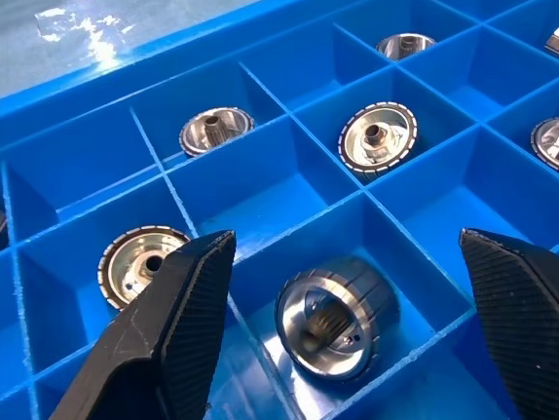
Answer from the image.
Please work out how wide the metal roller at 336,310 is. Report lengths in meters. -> 0.039 meters
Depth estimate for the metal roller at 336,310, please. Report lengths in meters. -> 0.122 meters
